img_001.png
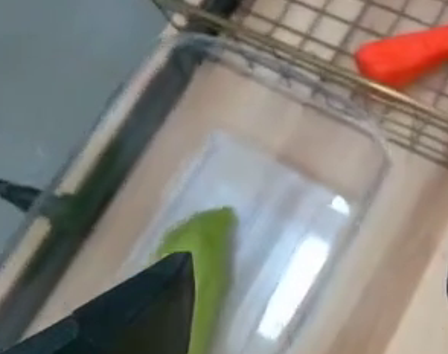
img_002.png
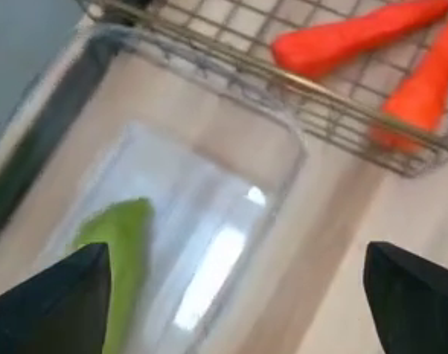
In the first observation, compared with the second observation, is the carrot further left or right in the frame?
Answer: Right.
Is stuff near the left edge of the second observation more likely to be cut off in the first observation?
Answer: No.
